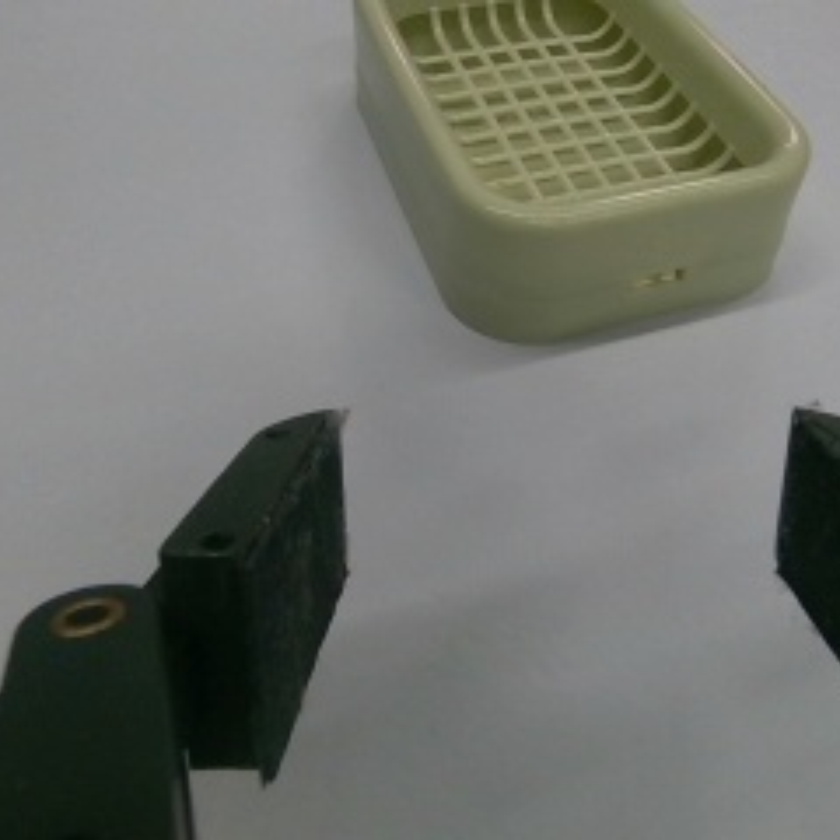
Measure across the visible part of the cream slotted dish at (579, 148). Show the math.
Physical size ≈ 10.0 cm
Edges: (386, 171), (806, 171)
Size in the image = 806 - 386 = 420 px
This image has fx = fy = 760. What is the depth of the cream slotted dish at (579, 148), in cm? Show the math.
Distance = focal length * physical size / size in the image = 760 * 10.0 / 420 = 18.1 cm
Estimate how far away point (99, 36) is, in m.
0.244
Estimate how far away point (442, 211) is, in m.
0.164
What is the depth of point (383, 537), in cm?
14.3
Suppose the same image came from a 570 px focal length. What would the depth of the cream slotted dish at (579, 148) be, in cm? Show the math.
Distance = focal length * physical size / size in the image = 570 * 10.0 / 420 = 13.6 cm
